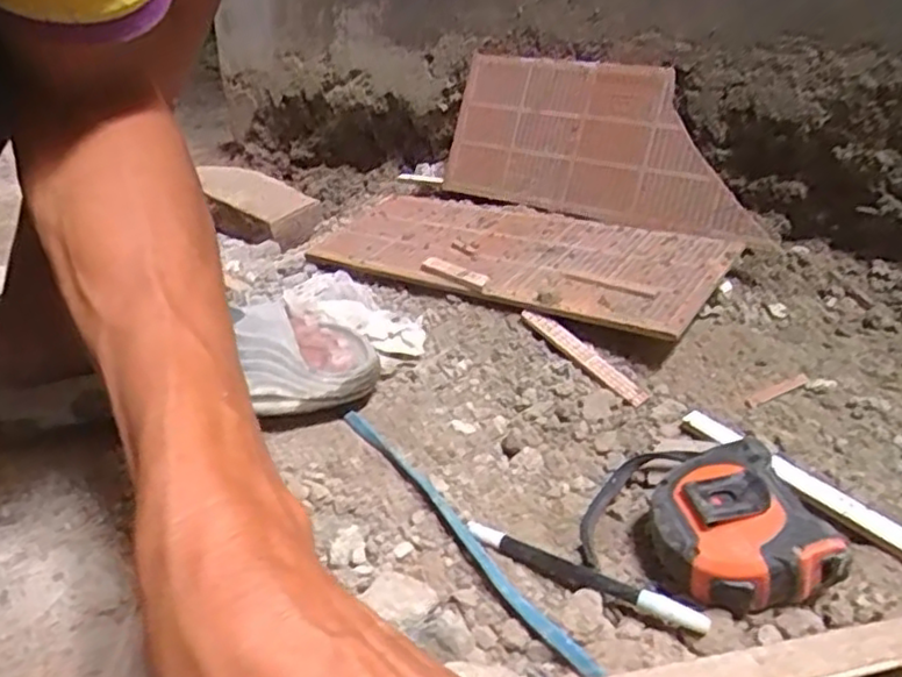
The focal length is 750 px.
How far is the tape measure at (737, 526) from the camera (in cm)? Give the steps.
Opposite edges: (679, 465), (800, 604)
Actual span across the line of sight ~ 10.2 cm
Apparent span = sqrt((800 - 679)**2 + (604 - 465)**2) = 184 px
Distance from the camera = focal length * actual span / apparent span = 750 * 10.2 / 184 = 41.6 cm
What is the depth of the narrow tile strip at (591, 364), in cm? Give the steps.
Opposite edges: (526, 310), (644, 401)
Actual span across the line of sight ~ 11.8 cm
Apparent span = sqrt((644 - 526)**2 + (401 - 310)**2) = 149 px
Distance from the camera = focal length * actual span / apparent span = 750 * 11.8 / 149 = 59.4 cm
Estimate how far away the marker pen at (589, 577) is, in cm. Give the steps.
Opposite edges: (470, 531), (711, 626)
Actual span across the line of sight ~ 14.6 cm
Apparent span = sqrt((711 - 470)**2 + (626 - 531)**2) = 259 px
Distance from the camera = focal length * actual span / apparent span = 750 * 14.6 / 259 = 42.3 cm
